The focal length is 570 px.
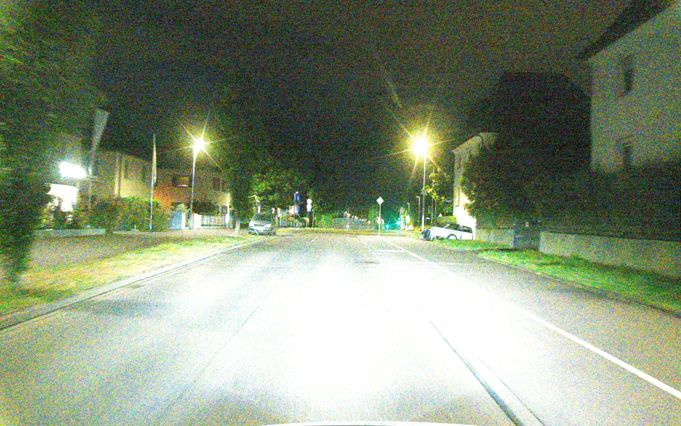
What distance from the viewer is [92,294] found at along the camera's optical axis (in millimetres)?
9840

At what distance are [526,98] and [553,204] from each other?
23.6 metres

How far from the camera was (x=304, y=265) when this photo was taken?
56.7 feet

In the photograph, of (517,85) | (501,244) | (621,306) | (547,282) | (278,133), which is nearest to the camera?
(621,306)

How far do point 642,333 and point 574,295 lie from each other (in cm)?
371

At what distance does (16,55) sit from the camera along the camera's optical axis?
31.0 feet

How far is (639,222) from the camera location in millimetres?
15195

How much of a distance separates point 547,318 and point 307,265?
9663 mm

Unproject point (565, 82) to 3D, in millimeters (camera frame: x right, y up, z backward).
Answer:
(16744, 9198, -43703)

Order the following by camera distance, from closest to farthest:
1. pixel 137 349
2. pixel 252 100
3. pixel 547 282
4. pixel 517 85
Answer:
pixel 137 349 → pixel 547 282 → pixel 252 100 → pixel 517 85

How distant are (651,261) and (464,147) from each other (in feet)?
102

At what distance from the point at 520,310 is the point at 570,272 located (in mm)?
5884

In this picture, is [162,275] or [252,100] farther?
[252,100]

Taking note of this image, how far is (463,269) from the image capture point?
55.2 feet

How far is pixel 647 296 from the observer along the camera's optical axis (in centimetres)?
1046

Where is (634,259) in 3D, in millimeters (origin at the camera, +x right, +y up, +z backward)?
(7701, -1264, -15312)

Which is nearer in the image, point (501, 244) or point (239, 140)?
point (501, 244)

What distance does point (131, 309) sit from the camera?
352 inches

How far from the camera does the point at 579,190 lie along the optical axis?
17.7 metres

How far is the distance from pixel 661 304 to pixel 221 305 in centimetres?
746

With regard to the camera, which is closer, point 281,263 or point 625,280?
point 625,280

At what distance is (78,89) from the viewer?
906 cm

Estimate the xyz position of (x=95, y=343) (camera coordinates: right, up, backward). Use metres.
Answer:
(-2.94, -1.50, -6.71)
